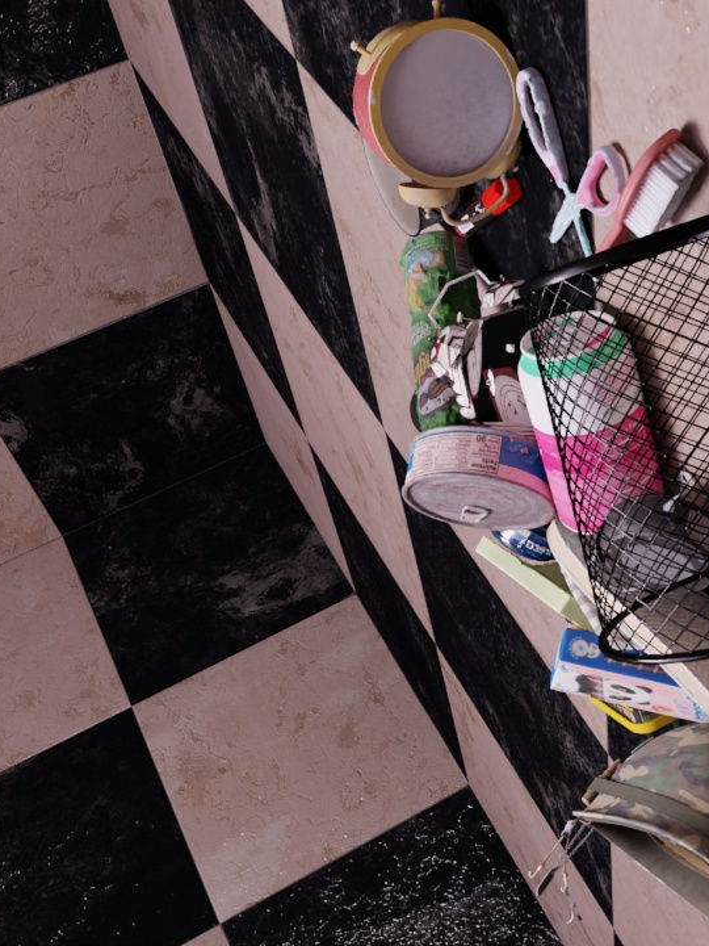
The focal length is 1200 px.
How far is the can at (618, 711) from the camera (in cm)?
115.7
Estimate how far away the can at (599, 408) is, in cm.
93.9
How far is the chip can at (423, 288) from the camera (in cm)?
110.0
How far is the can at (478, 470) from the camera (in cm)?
101.5
